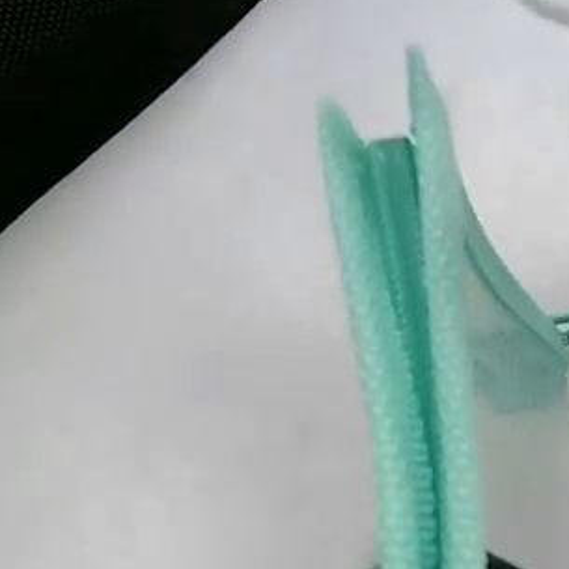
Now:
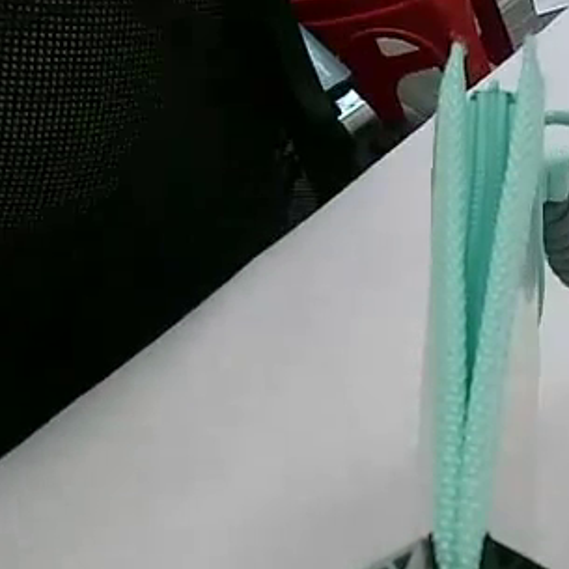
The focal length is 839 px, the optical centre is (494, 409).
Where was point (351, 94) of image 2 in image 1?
out of view
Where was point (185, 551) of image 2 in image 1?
[170, 361]
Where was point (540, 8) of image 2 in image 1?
out of view
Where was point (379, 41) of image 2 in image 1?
out of view
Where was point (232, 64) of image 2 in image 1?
out of view
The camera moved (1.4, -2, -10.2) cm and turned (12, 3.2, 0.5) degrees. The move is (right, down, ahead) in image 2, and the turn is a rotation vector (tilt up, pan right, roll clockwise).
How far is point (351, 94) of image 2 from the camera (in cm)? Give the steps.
Same point in image 1: out of view, so can't triangulate
Depth ≈ 72.5 cm
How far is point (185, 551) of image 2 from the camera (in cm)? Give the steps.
Same point in image 1: (170, 361)
Lens distortion: small
With the camera's turn undone = (170, 361) rotated by (-12, -3.2, -0.5) degrees = (111, 542)
Disparity in x = 111 - 185 = -74 px
Pixels from centre = 111 - 494 = -383 px
Depth = (focal length * move right - pixels from centre * move ahead) / disparity = (839 * 1.4 - (-383) * (-10.2)) / (-74) = (1174.6 - 3906.6) / (-74) = -2732 / (-74) = 36.9 cm
